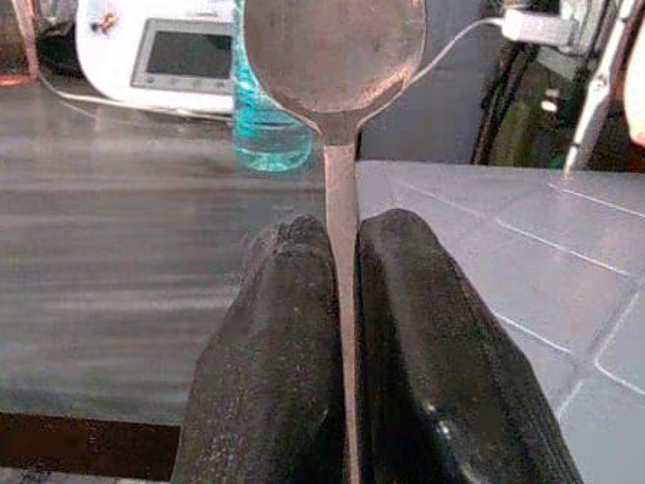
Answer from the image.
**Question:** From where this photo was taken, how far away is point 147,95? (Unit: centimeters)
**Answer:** Approx. 59.4 cm.

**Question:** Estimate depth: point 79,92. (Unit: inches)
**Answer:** Approx. 27.2 in.

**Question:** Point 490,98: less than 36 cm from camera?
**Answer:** No.

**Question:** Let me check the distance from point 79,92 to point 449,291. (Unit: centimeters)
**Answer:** Approx. 72.0 cm.

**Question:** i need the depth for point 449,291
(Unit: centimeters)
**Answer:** Approx. 7.3 cm.

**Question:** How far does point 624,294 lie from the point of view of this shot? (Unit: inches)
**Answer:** Approx. 13.9 in.

